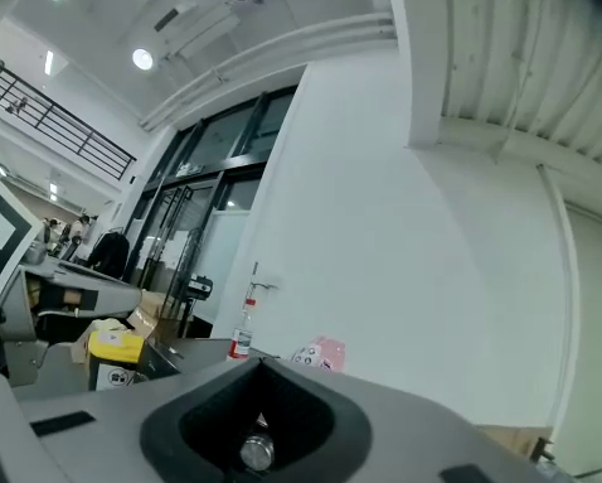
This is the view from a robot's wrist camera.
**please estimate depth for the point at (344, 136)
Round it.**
The depth is 149 cm.

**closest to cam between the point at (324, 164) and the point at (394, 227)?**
The point at (394, 227), by the look of it.

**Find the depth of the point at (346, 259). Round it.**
Looks like 110 cm.

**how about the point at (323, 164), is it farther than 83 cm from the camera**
Yes.

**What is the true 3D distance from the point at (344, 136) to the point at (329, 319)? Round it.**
My estimate is 138 cm.

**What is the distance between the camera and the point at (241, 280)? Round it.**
It's 125 cm away.

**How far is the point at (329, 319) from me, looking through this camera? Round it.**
It's roughly 99 cm from the lens.

